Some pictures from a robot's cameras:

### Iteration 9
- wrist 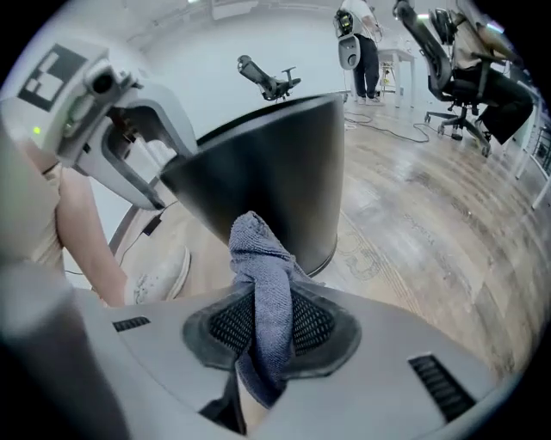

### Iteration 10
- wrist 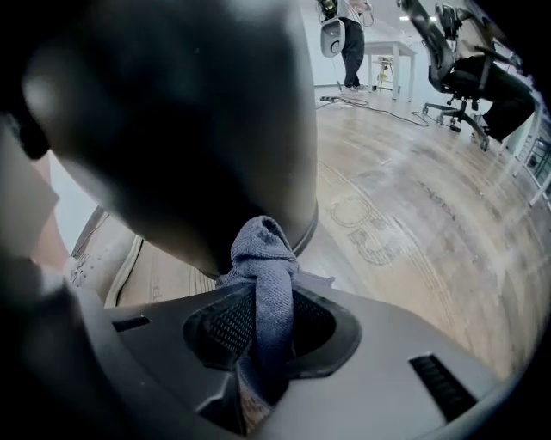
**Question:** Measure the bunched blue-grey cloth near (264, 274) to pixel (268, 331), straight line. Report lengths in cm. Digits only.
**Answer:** 4.0

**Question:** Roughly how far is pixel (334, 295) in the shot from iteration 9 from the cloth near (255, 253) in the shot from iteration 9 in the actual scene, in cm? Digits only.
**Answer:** 6.1

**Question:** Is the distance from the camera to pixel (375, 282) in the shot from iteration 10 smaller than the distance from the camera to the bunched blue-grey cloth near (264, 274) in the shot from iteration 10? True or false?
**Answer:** false

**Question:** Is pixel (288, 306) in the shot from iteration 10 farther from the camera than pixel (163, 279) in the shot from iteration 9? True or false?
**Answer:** false

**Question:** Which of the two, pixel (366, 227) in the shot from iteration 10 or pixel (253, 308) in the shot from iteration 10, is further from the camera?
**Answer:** pixel (366, 227) in the shot from iteration 10

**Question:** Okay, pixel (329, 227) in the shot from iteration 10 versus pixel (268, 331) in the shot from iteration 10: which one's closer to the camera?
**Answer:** pixel (268, 331) in the shot from iteration 10

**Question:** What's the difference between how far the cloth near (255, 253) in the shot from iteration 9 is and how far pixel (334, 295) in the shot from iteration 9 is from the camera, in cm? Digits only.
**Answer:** 2.5

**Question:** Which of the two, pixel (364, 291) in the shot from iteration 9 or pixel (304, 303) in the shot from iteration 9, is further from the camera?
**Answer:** pixel (364, 291) in the shot from iteration 9

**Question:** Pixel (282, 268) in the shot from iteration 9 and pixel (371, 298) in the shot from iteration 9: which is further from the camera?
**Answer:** pixel (371, 298) in the shot from iteration 9

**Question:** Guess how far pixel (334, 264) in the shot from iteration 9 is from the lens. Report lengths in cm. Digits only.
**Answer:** 23.8

